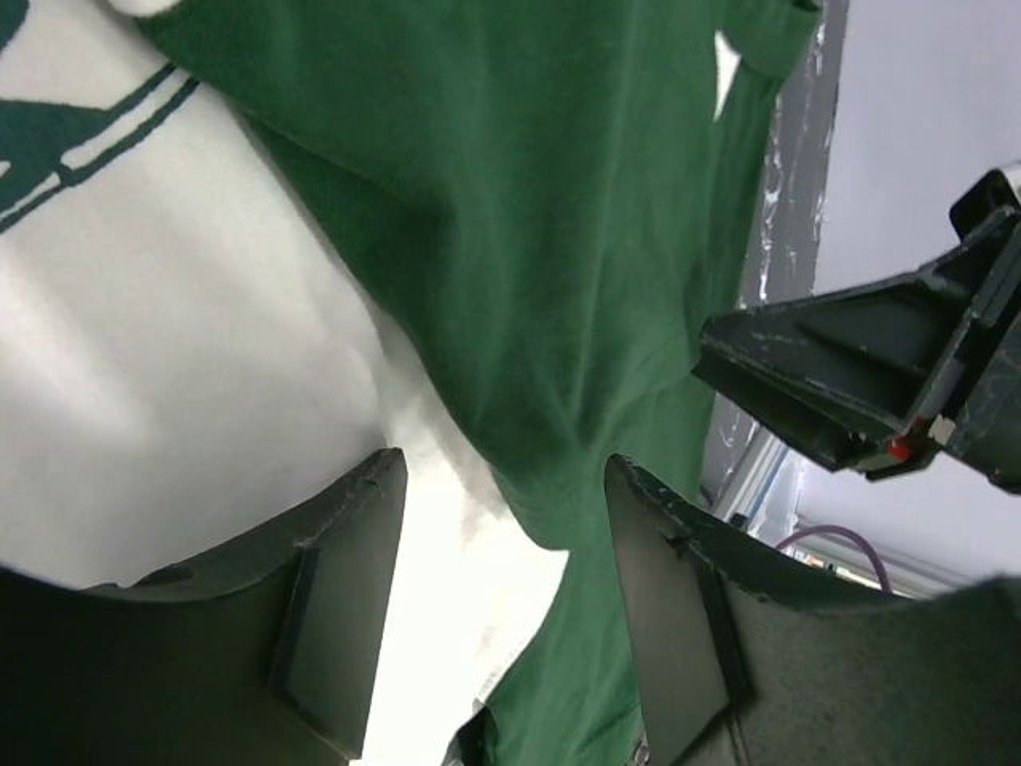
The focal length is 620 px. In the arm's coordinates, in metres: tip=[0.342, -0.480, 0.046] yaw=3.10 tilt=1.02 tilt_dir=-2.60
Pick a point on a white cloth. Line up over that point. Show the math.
White cloth: pixel (200, 367)
Going straight down, the gripper lands at: (491, 464)
Offset right in the picture ≈ -0.057 m
Offset up in the picture ≈ 0.036 m
Picture right, in the arm's axes = (cos(yaw), sin(yaw)) = (cos(3.10), sin(3.10)) = (-0.999, 0.042)
Picture up, in the arm's axes = (-sin(yaw), cos(yaw)) = (-0.042, -0.999)
Move = offset right · picture right + offset up · picture up = -0.057 · (-0.999, 0.042) + 0.036 · (-0.042, -0.999) = (0.055, -0.038) m
New position = tip + move = (0.342, -0.480) + (0.055, -0.038) = (0.397, -0.518) m
Length of the move = √(0.055² + (-0.038)²) = 0.067 m
Lined up before the move (within 0.02 m)? 0.067 ≥ 0.02, so no
